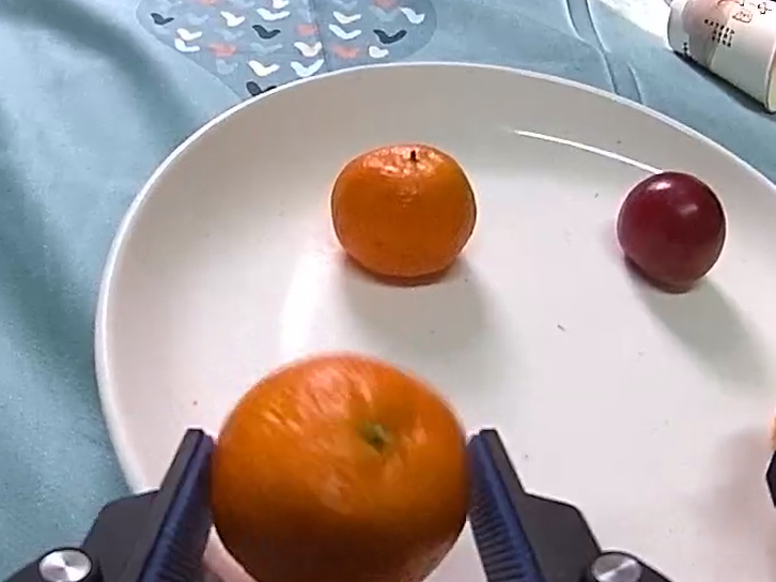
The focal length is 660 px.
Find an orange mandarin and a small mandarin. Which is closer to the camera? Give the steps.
Orange mandarin: pixel (339, 478), depth ≈ 9.3 cm
Small mandarin: pixel (404, 211), depth ≈ 19.2 cm
Comparison: 9.3 < 19.2
Closer to the camera: orange mandarin
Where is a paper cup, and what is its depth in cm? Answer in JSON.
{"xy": [739, 42], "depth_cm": 32.6}
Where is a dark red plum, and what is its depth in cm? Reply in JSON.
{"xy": [670, 231], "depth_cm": 20.3}
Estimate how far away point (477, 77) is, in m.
0.264
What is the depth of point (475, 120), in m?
0.262
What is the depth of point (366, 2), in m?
0.368
